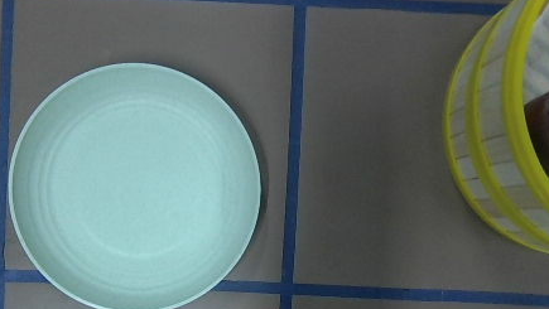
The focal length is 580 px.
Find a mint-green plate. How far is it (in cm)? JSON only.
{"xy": [134, 169], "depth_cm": 48.4}
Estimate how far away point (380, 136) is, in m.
0.486
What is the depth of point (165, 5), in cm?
48.3
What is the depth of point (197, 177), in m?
0.484
